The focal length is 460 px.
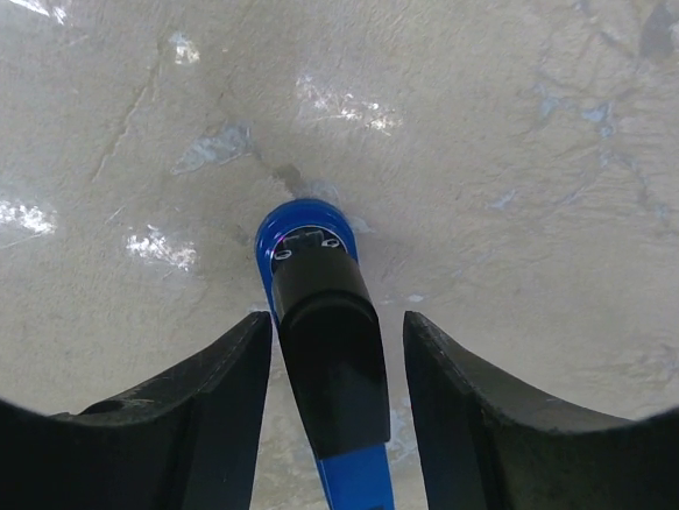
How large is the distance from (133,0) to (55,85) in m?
0.035

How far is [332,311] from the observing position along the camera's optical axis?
0.118 meters

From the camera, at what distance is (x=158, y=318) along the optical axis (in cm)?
17.4

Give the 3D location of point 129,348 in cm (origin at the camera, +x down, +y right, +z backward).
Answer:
(3.6, -8.1, -17.6)

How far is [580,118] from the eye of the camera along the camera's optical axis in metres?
0.177

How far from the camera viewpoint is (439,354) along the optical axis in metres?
0.102

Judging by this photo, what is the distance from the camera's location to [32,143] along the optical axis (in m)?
0.146

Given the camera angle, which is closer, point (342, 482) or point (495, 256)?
point (342, 482)

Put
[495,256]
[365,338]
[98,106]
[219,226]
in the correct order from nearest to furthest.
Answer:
[365,338] → [98,106] → [219,226] → [495,256]

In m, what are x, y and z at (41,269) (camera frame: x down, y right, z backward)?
(0.005, -0.105, -0.159)

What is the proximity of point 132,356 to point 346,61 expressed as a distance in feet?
0.445

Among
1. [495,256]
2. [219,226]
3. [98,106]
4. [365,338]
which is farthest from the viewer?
[495,256]

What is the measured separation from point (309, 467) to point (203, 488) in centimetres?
15.1

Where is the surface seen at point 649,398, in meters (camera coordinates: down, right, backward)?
(0.077, 0.165, -0.239)

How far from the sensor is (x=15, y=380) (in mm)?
172

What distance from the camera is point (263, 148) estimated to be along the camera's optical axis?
0.522ft

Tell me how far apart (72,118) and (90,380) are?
9.9 centimetres

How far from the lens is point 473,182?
178 millimetres

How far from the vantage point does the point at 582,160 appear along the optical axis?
18.3 cm

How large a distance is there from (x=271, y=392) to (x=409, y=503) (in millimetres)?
104

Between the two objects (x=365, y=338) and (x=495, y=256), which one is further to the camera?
(x=495, y=256)

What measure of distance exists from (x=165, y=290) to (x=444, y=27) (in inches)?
5.35

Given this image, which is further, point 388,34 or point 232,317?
point 232,317
